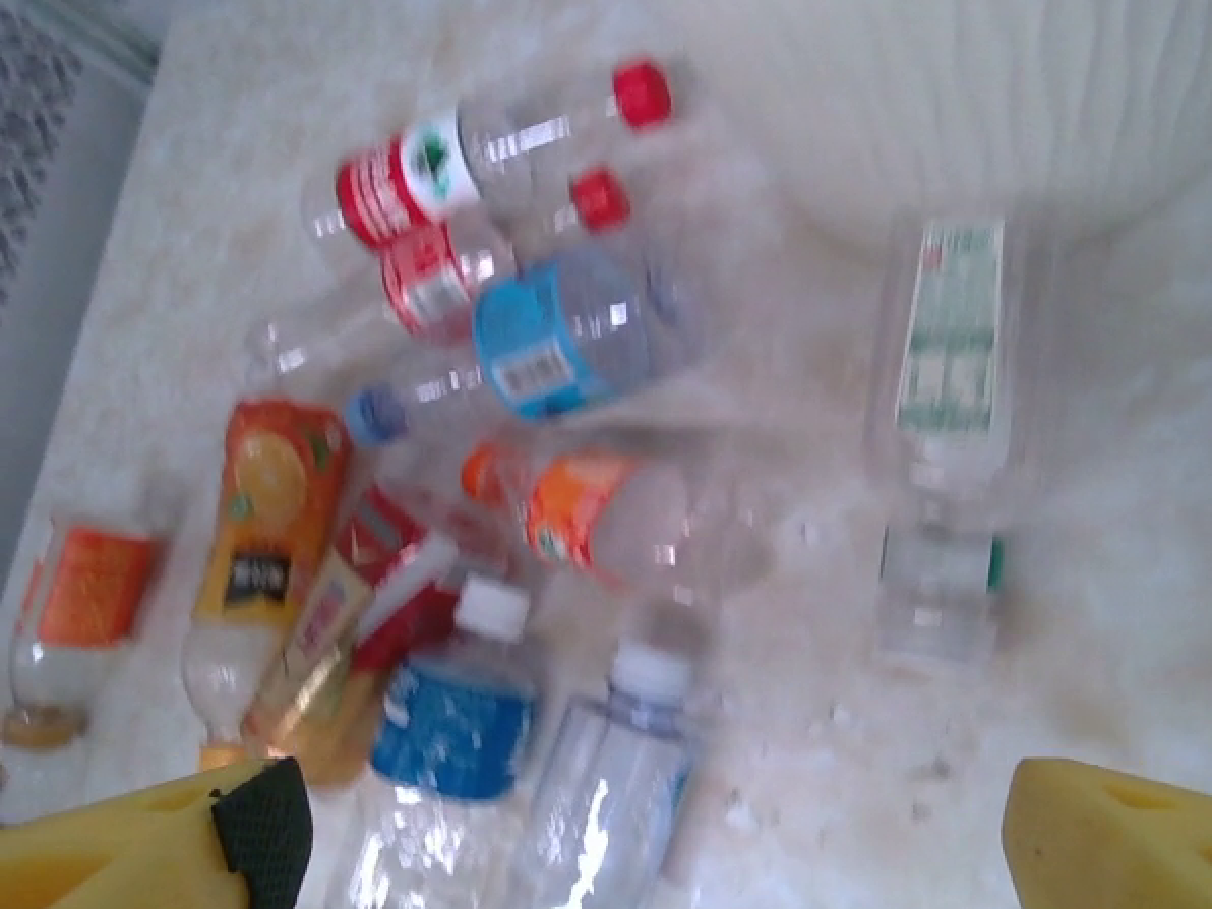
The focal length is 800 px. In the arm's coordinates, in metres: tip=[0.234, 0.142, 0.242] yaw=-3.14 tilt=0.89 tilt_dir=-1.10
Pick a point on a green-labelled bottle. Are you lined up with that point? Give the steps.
Green-labelled bottle: at (946, 407)
Going straight down, the gripper lands at: (959, 771)
Gap right in the picture ≈ 0.018 m
Gap up in the picture ≈ 0.113 m
Picture right, in the arm's axes = (cos(yaw), sin(yaw)) = (cos(-3.14), sin(-3.14)) = (-1.000, -0.002)
Picture up, in the arm's axes = (-sin(yaw), cos(yaw)) = (0.002, -1.000)
Move = gap right × picture right + gap up × picture up = 0.018 × (-1.000, -0.002) + 0.113 × (0.002, -1.000) = (-0.018, -0.113) m
Target = tip + move = (0.234, 0.142) + (-0.018, -0.113) = (0.216, 0.029) m
Length of the move = √((-0.018)² + (-0.113)²) = 0.114 m
Lined up (within 0.02 m)? 0.114 ≥ 0.02, so no
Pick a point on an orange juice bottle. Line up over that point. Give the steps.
Orange juice bottle: at (255, 529)
Going straight down, the gripper lands at: (959, 771)
Gap right in the picture ≈ -0.329 m
Gap up in the picture ≈ 0.120 m
Picture right, in the arm's axes = (cos(yaw), sin(yaw)) = (cos(-3.14), sin(-3.14)) = (-1.000, -0.002)
Picture up, in the arm's axes = (-sin(yaw), cos(yaw)) = (0.002, -1.000)
Move = gap right × picture right + gap up × picture up = -0.329 × (-1.000, -0.002) + 0.120 × (0.002, -1.000) = (0.329, -0.119) m
Target = tip + move = (0.234, 0.142) + (0.329, -0.119) = (0.563, 0.023) m
Length of the move = √(0.329² + (-0.119)²) = 0.350 m
Lined up before moving (within 0.02 m)? 0.350 ≥ 0.02, so no
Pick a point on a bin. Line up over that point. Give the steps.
Bin: at (1017, 104)
Going straight down, the gripper lands at: (959, 771)
Gap right in the picture ≈ 0.053 m
Gap up in the picture ≈ 0.183 m
Picture right, in the arm's axes = (cos(yaw), sin(yaw)) = (cos(-3.14), sin(-3.14)) = (-1.000, -0.002)
Picture up, in the arm's axes = (-sin(yaw), cos(yaw)) = (0.002, -1.000)
Move = gap right × picture right + gap up × picture up = 0.053 × (-1.000, -0.002) + 0.183 × (0.002, -1.000) = (-0.053, -0.183) m
Target = tip + move = (0.234, 0.142) + (-0.053, -0.183) = (0.181, -0.041) m
Length of the move = √((-0.053)² + (-0.183)²) = 0.191 m
Lined up before moving (within 0.02 m)? 0.191 ≥ 0.02, so no
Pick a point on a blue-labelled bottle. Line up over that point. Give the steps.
Blue-labelled bottle: at (560, 346)
Going straight down, the gripper lands at: (959, 771)
Gap right in the picture ≈ -0.128 m
Gap up in the picture ≈ 0.168 m
Picture right, in the arm's axes = (cos(yaw), sin(yaw)) = (cos(-3.14), sin(-3.14)) = (-1.000, -0.002)
Picture up, in the arm's axes = (-sin(yaw), cos(yaw)) = (0.002, -1.000)
Move = gap right × picture right + gap up × picture up = -0.128 × (-1.000, -0.002) + 0.168 × (0.002, -1.000) = (0.128, -0.168) m
Target = tip + move = (0.234, 0.142) + (0.128, -0.168) = (0.362, -0.026) m
Length of the move = √(0.128² + (-0.168)²) = 0.211 m
Lined up before moving (within 0.02 m)? 0.211 ≥ 0.02, so no
